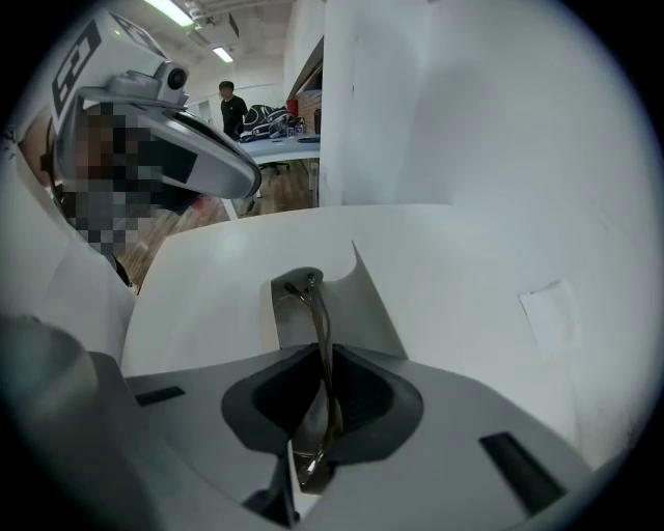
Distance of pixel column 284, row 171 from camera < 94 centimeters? no
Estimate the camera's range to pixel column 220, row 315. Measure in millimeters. 132
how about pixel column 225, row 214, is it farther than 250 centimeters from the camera no
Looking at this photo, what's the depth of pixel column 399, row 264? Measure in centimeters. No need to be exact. 18
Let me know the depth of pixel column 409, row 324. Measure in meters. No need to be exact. 0.14
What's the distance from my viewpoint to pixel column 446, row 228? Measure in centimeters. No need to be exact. 24
